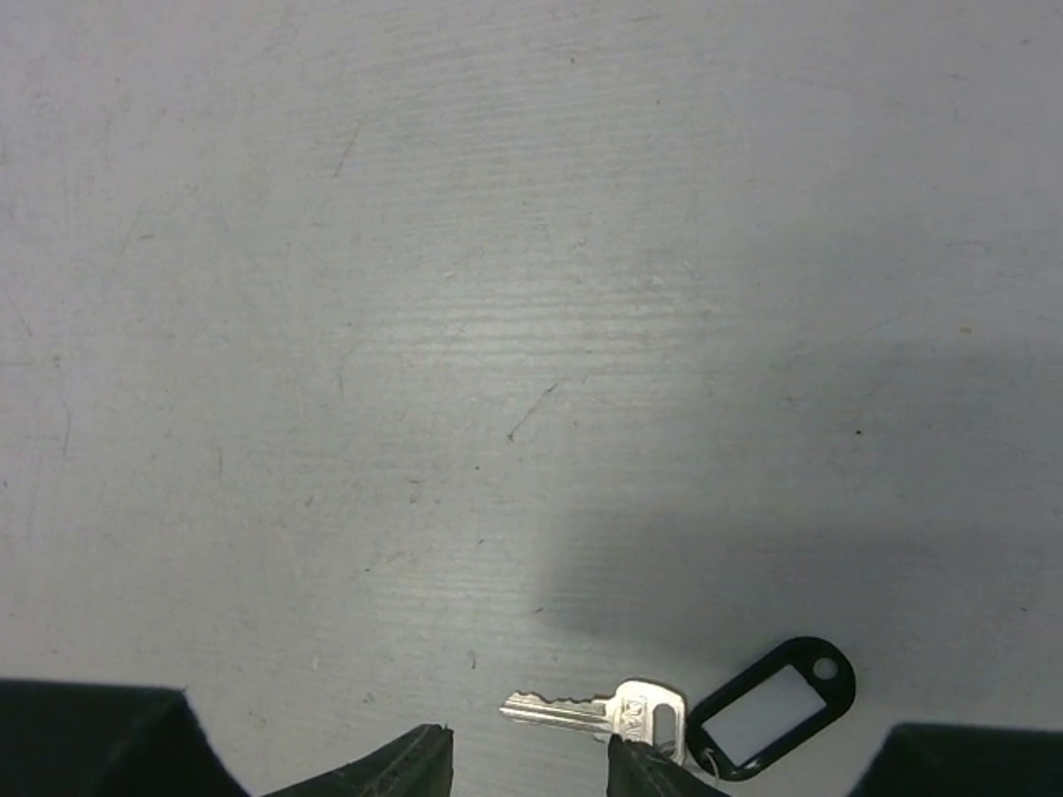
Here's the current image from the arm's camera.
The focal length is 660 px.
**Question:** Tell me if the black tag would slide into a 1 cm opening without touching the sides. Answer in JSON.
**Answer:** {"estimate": false}

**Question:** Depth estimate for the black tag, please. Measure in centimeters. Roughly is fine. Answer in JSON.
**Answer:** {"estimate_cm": 17}

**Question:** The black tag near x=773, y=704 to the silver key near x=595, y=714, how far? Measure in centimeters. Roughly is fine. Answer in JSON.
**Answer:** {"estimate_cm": 5}

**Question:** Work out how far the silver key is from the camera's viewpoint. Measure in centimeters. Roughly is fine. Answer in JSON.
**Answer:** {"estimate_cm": 18}

